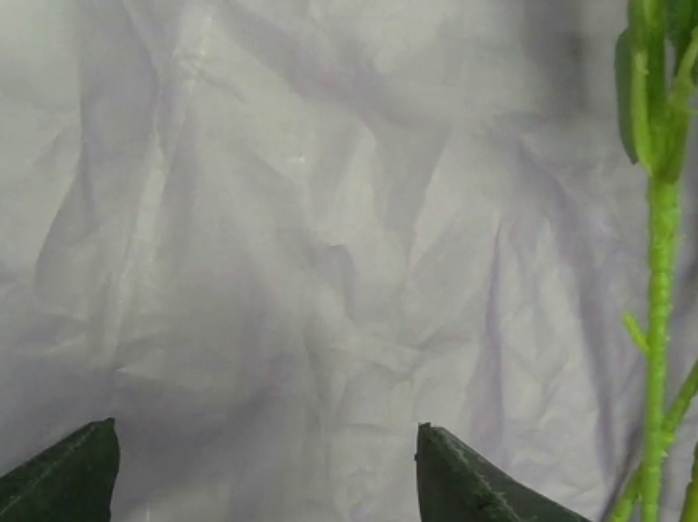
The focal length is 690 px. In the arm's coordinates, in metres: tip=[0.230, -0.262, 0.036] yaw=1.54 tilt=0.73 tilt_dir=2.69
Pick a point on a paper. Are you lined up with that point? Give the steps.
Paper: at (195, 183)
Spot straight below the gripper: (232, 402)
Gap right in the picture ≈ -0.009 m
Gap up in the picture ≈ 0.054 m
Picture right, in the arm's axes = (cos(yaw), sin(yaw)) = (cos(1.54), sin(1.54)) = (0.031, 1.000)
Picture up, in the arm's axes = (-sin(yaw), cos(yaw)) = (-1.000, 0.031)
Move = gap right × picture right + gap up × picture up = -0.009 × (0.031, 1.000) + 0.054 × (-1.000, 0.031) = (-0.054, -0.007) m
Goal = tip + move = (0.230, -0.262) + (-0.054, -0.007) = (0.176, -0.269) m
Distance to move = √((-0.054)² + (-0.007)²) = 0.054 m
Lined up (within 0.02 m)? 0.054 ≥ 0.02, so no
